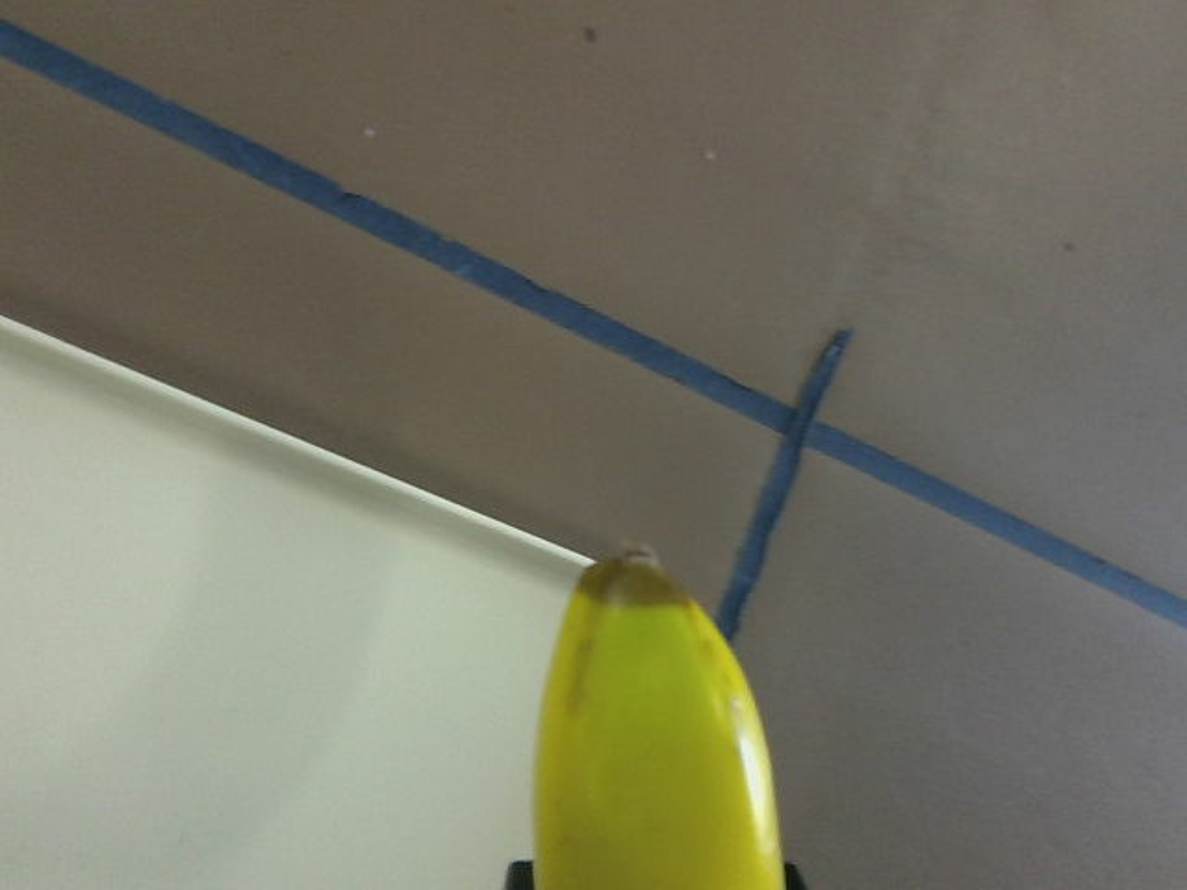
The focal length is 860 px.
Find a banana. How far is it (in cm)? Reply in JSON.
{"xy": [653, 761], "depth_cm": 13.7}
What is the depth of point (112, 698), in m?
0.24
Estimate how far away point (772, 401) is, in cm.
29.9
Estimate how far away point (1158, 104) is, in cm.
34.2
